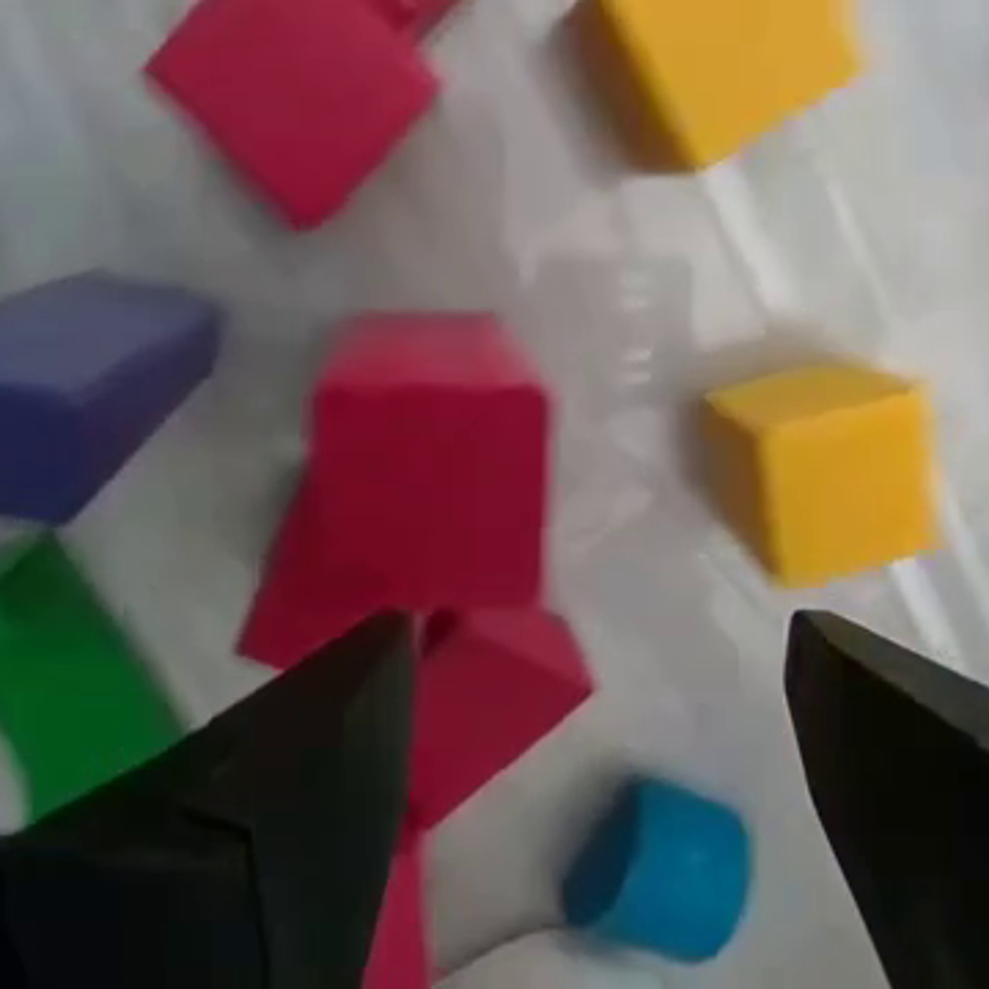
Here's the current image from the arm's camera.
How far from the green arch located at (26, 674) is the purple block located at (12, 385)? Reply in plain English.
Straight-line distance, the purple block located at (12, 385) to the green arch located at (26, 674): 9.8 cm.
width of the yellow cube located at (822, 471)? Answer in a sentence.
The yellow cube located at (822, 471) is approximately 4.2 cm in width.
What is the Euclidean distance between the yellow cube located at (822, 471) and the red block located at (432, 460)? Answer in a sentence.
The 3D distance between the yellow cube located at (822, 471) and the red block located at (432, 460) comes to 7.4 cm.
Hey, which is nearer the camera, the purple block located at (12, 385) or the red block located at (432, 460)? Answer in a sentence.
In the comparison between the purple block located at (12, 385) and the red block located at (432, 460), the closer to the camera is the purple block.
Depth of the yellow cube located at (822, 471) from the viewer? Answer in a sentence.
From where the picture was taken, the yellow cube located at (822, 471) is about 15.1 cm away.
